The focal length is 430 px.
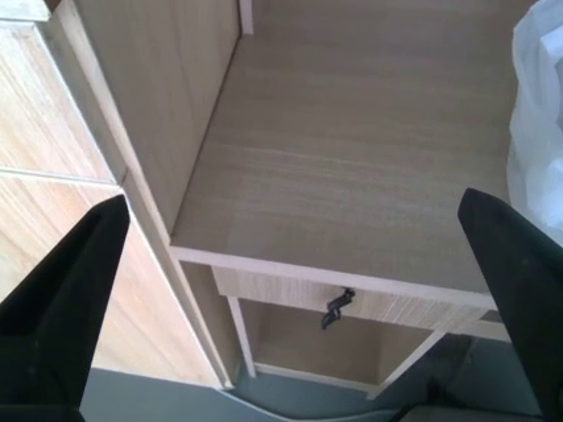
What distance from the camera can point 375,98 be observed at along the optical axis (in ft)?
1.580

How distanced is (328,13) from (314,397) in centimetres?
74.6

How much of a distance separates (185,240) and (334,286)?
149 millimetres

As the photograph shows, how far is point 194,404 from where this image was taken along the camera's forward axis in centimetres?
90.8

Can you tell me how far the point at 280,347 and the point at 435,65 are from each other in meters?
0.603

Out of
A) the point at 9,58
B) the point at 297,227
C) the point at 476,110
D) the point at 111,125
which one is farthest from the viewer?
the point at 476,110

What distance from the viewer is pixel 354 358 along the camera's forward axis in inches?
34.25

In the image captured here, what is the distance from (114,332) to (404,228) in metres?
0.443

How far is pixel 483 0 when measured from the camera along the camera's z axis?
586 millimetres

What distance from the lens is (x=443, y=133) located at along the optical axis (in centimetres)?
45.5

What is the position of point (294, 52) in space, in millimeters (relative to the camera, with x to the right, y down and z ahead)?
(15, -189, 522)

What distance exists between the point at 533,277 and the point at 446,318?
1.244 ft

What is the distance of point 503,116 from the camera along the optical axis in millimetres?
470

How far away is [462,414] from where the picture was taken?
2.933ft

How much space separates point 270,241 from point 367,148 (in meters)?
0.145

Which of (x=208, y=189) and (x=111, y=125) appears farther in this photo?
(x=208, y=189)

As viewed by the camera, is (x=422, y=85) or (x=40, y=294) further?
(x=422, y=85)

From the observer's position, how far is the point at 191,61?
14.80 inches

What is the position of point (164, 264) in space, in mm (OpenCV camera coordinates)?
(-109, 50, 393)

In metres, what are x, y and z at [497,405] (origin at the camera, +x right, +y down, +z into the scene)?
(0.455, 0.411, 0.926)

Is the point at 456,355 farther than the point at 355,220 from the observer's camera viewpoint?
Yes

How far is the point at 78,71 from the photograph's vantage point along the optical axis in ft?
0.717

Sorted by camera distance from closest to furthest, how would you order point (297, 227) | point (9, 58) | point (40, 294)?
1. point (40, 294)
2. point (9, 58)
3. point (297, 227)
